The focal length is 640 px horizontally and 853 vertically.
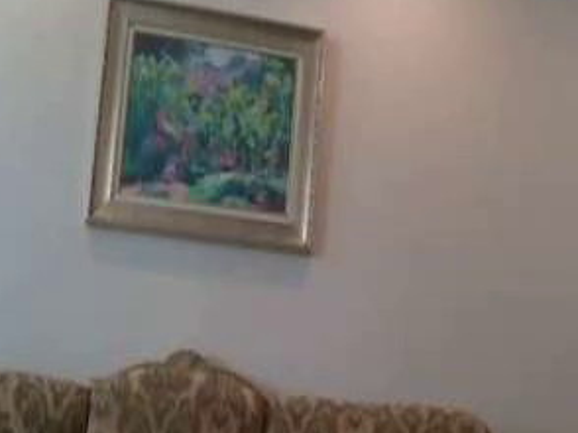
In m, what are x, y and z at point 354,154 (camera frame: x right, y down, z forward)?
(0.250, -0.171, 2.438)

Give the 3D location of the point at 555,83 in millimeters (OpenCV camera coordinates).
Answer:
(1074, -401, 2545)

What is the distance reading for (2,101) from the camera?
2402mm

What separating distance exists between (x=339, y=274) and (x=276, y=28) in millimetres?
736

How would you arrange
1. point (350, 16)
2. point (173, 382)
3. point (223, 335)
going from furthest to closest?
point (350, 16), point (223, 335), point (173, 382)

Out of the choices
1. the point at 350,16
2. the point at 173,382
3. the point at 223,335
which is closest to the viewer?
the point at 173,382

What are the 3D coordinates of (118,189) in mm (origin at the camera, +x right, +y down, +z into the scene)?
(-602, -63, 2364)

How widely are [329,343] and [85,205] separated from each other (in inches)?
36.72

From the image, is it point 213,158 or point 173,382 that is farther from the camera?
point 213,158

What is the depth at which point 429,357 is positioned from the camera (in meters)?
2.289

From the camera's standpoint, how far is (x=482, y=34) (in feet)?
8.434

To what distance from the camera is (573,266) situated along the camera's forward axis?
2.388 m

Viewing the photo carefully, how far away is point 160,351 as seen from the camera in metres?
2.251

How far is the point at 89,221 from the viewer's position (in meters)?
2.322

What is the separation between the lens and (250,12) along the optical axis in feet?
8.283

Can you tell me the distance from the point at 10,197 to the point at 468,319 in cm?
166.5

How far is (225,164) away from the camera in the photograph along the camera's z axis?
2.401 metres

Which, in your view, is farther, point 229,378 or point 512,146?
point 512,146

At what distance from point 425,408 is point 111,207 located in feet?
3.992

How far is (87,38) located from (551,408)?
6.544 ft

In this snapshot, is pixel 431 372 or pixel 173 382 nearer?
pixel 173 382

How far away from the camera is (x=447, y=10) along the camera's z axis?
258.2 centimetres

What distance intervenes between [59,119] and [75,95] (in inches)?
3.35
